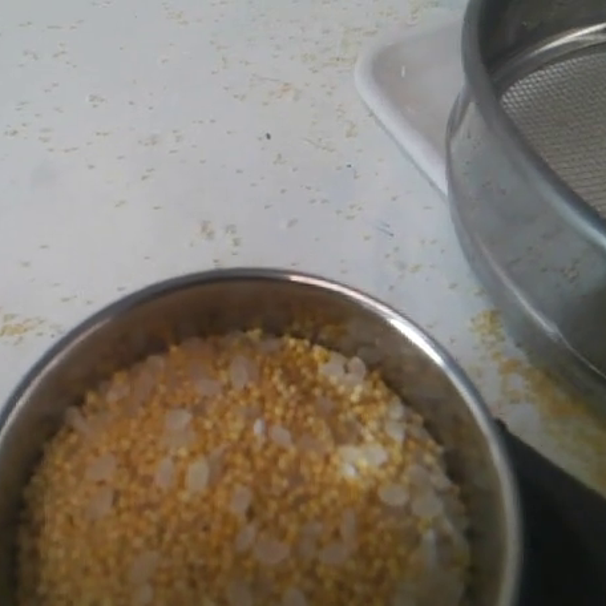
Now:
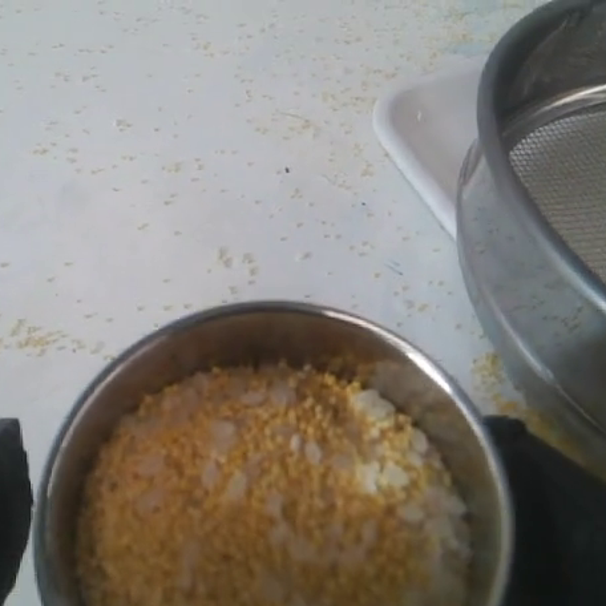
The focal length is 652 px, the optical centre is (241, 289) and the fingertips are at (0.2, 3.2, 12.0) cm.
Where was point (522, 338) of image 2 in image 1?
[522, 292]
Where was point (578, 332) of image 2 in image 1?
[578, 283]
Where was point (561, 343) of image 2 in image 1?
[562, 294]
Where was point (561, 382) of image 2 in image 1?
[565, 335]
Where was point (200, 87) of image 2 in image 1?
[174, 56]
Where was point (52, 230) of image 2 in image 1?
[26, 213]
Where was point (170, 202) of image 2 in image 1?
[148, 177]
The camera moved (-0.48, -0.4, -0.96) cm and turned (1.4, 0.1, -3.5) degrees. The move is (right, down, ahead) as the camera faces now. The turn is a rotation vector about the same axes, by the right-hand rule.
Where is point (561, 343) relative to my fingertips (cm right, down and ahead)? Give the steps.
Match in image 1: (562, 294)
Lens distortion: small
With the camera's turn undone = (562, 294) rotated by (-1.4, -0.1, 3.5) degrees = (559, 329)
Parallax in y = 329 - 343 = -14 px
Pixels from centre = 329 - 289 = 40 px
Depth = (focal length * move down - pixels from centre * move ahead) / parallax = (652 * (-0.4) - 40 * (-0.96)) / (-14) = (-260.8 - (-38.4)) / (-14) = -222.4 / (-14) = 15.9 cm
Right of the camera = (x - centre x) * depth / focal length = (561 - 241) * 15.9 / 652 = 7.8 cm
Down from the camera = (y - centre y) * depth / focal length = (343 - 289) * 15.9 / 652 = 1.3 cm
Offset = (right, down, depth) - fingertips = (7.8, 1.3, 15.9) - (0.2, 3.2, 12.0) = (7.6, -1.9, 3.9) cm
Between the fingers? no
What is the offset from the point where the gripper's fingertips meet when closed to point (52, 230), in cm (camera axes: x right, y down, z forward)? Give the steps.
Match in image 1: (26, 213)
Lens distortion: small
With the camera's turn undone = (26, 213) rotated by (-1.4, -0.1, 3.5) degrees = (30, 216)
Parallax in x = 30 - 52 = -22 px
Pixels from centre = 30 - 241 = -211 px
Depth = (focal length * move right - pixels from centre * move ahead) / parallax = (652 * (-0.48) - (-211) * (-0.96)) / (-22) = (-312.96 - 202.56) / (-22) = -515.52 / (-22) = 23.4 cm
Right of the camera = (x - centre x) * depth / focal length = (52 - 241) * 23.4 / 652 = -6.8 cm
Down from the camera = (y - centre y) * depth / focal length = (230 - 289) * 23.4 / 652 = -2.1 cm
Offset = (right, down, depth) - fingertips = (-6.8, -2.1, 23.4) - (0.2, 3.2, 12.0) = (-7.0, -5.3, 11.4) cm
Between the fingers? no
